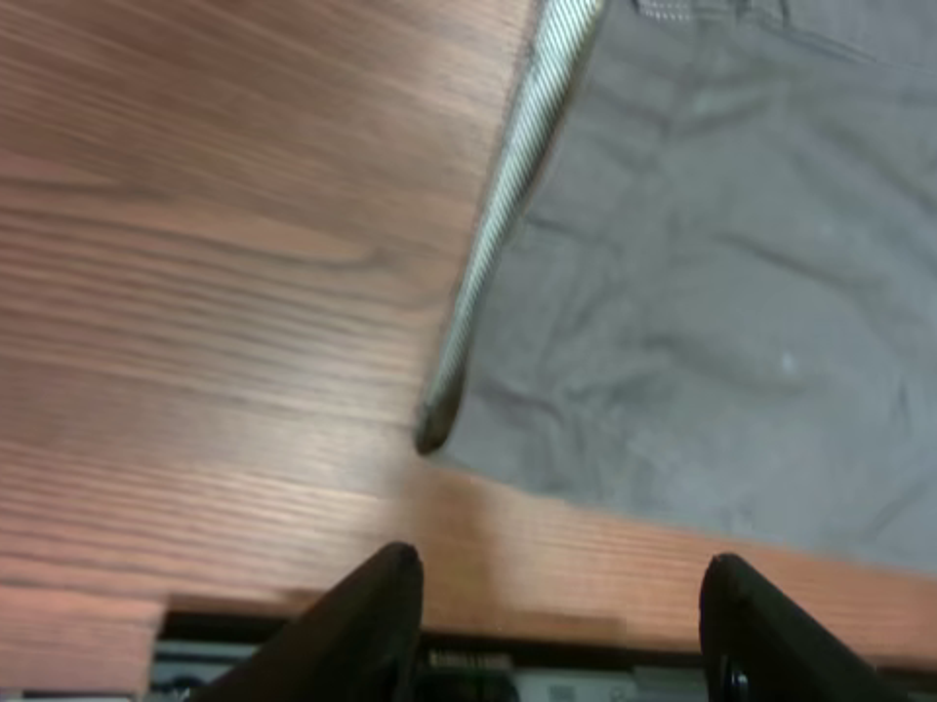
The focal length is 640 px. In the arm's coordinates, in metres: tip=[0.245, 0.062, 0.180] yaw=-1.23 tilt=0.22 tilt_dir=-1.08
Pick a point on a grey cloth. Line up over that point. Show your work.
Grey cloth: at (830, 342)
Going straight down, the gripper lands at: (467, 246)
Offset right in the picture ≈ 0.183 m
Offset up in the picture ≈ -0.059 m
Picture right, in the arm's axes = (cos(yaw), sin(yaw)) = (cos(-1.23), sin(-1.23)) = (0.334, -0.942)
Picture up, in the arm's axes = (-sin(yaw), cos(yaw)) = (0.942, 0.334)
Move = offset right × picture right + offset up × picture up = 0.183 × (0.334, -0.942) + (-0.059) × (0.942, 0.334) = (0.006, -0.192) m
Goal = tip + move = (0.245, 0.062) + (0.006, -0.192) = (0.251, -0.130) m
Length of the move = √(0.006² + (-0.192)²) = 0.192 m
Lined up before moving (within 0.02 m)? 0.192 ≥ 0.02, so no
